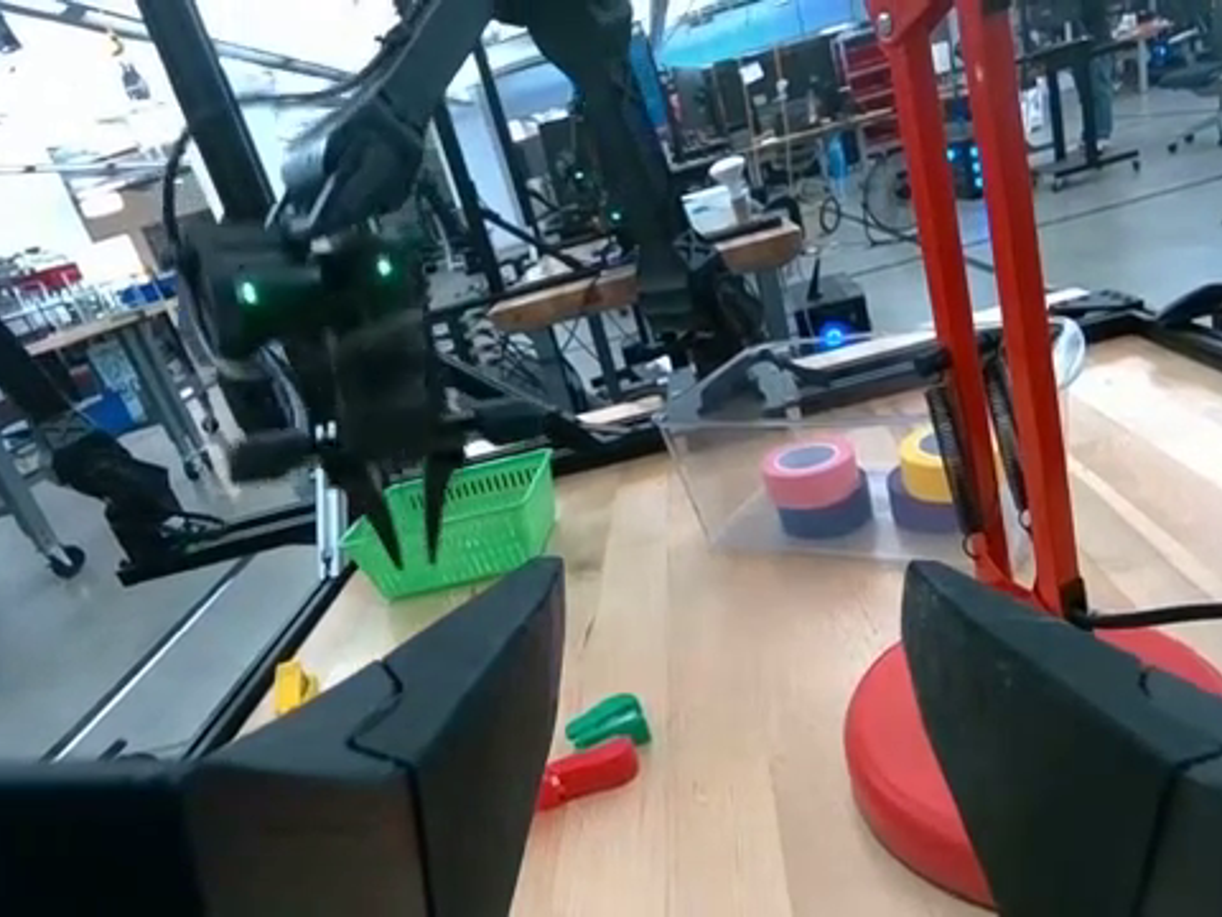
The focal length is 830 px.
the pink tape roll at pixel [810, 469] width estimate (inches): 1.5
the green basket depth from viewpoint (inches): 23.6
the pink tape roll at pixel [810, 469] size along longest axis (inches): 2.2
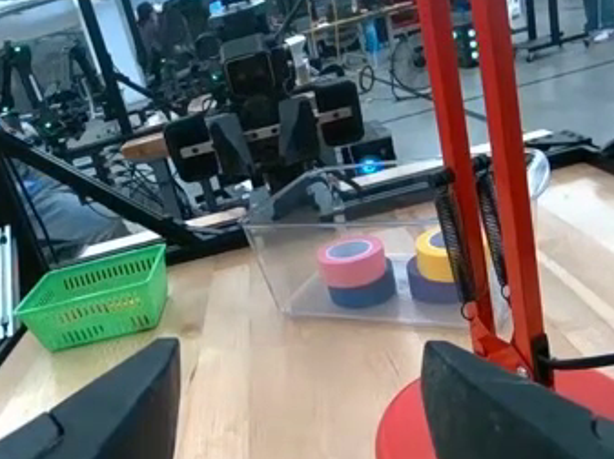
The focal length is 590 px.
the green basket width estimate (inches): 6.1
the green basket depth from viewpoint (inches): 23.5
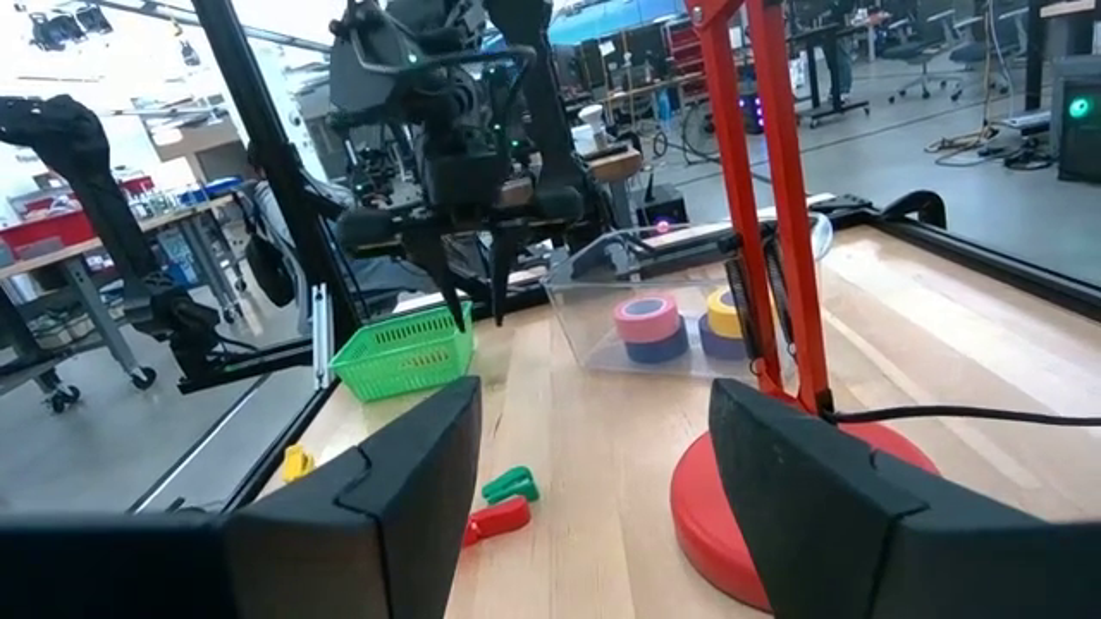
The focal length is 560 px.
the pink tape roll at pixel [647, 317] depth from viewpoint (inches): 18.9
